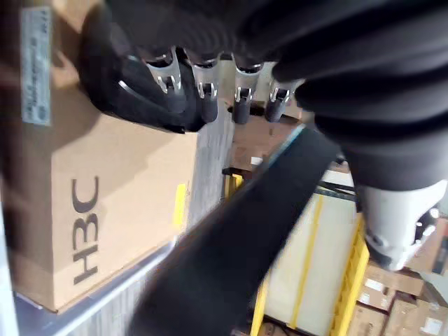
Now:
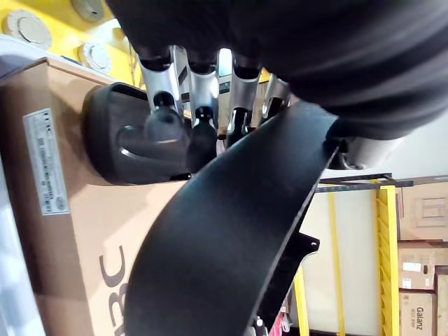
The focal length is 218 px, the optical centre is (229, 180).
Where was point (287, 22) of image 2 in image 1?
on the gripper
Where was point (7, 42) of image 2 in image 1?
out of view
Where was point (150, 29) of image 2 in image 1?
on the gripper
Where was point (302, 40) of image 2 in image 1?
on the gripper
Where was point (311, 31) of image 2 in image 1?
on the gripper
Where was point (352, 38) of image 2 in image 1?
on the gripper
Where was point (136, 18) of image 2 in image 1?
on the gripper
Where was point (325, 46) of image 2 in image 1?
on the gripper
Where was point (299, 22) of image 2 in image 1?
on the gripper
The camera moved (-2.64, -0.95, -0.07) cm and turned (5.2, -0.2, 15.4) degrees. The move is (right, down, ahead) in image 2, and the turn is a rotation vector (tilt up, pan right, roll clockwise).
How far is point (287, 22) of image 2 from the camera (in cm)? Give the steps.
Match in image 1: it moves with the camera, so can't triangulate
Depth ≈ 4.9 cm
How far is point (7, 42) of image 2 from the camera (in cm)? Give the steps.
Match in image 1: out of view, so can't triangulate
Depth ≈ 23.2 cm
